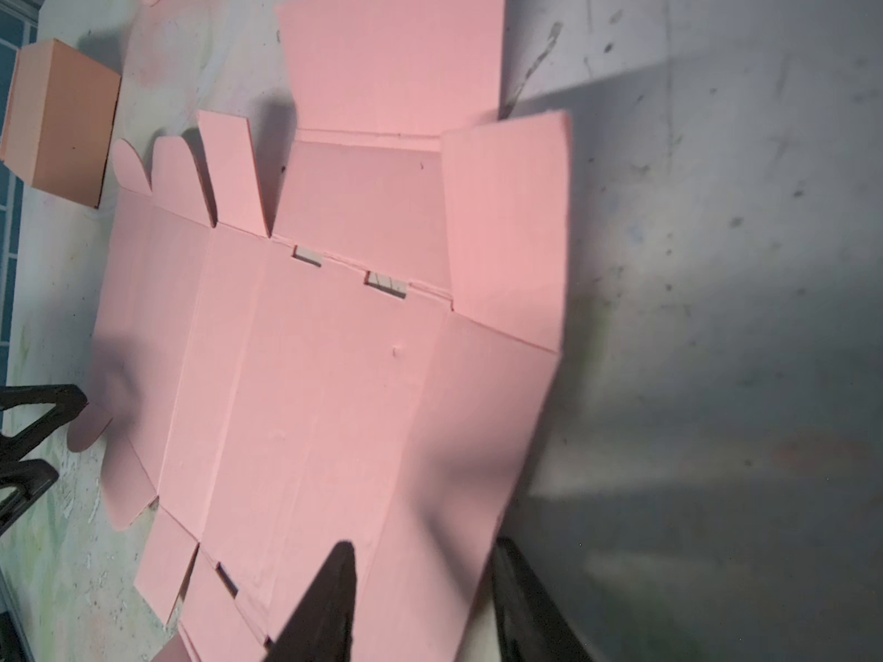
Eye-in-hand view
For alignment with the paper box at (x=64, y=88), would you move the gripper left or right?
Left for the paper box at (x=64, y=88).
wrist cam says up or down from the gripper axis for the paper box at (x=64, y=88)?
Camera frame says up.
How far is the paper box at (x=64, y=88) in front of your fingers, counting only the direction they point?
274 millimetres from the fingertips.
